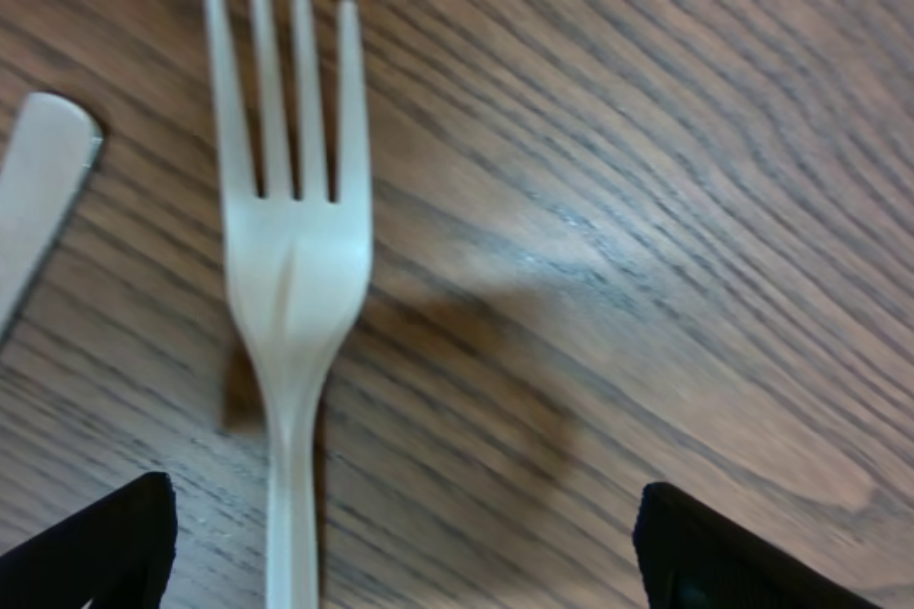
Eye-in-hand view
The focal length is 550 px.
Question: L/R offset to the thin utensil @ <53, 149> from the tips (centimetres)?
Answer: left: 6.3 centimetres

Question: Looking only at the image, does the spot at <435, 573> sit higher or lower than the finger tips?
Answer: lower

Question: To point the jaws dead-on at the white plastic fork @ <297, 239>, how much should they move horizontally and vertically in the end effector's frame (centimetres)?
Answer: left: 2.0 centimetres; up: 3.8 centimetres

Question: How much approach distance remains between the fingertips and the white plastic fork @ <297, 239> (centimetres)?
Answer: 2.7 centimetres

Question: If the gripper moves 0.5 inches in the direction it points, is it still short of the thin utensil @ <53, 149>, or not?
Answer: yes

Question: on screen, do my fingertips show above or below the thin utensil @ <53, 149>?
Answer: below

